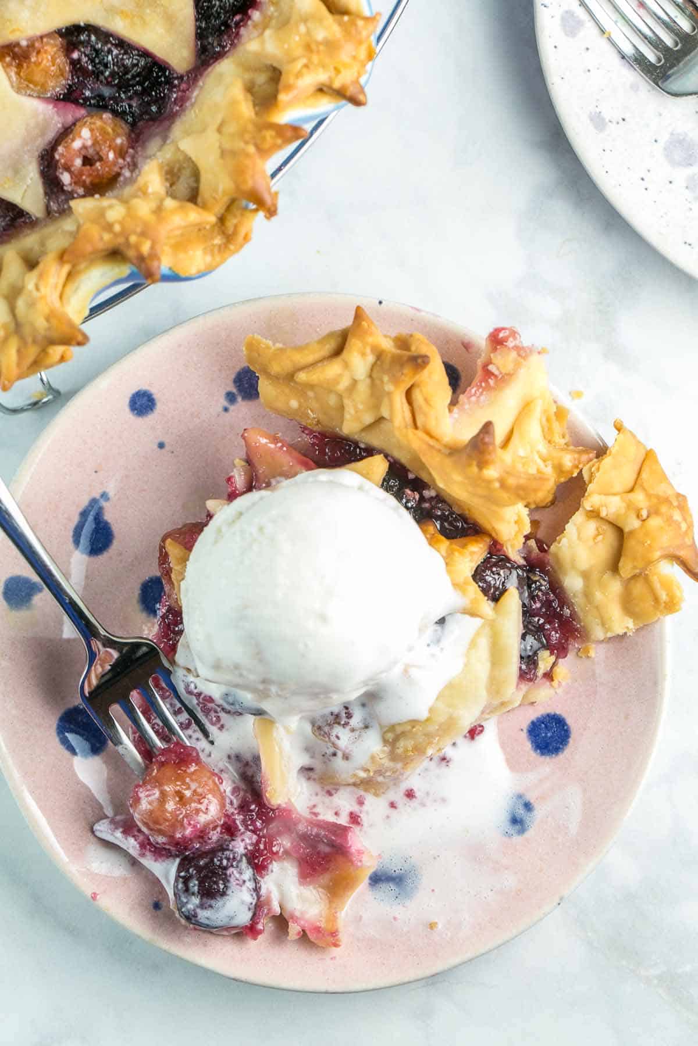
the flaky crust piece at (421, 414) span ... 0.09 m.
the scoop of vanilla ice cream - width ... 0.06 m.
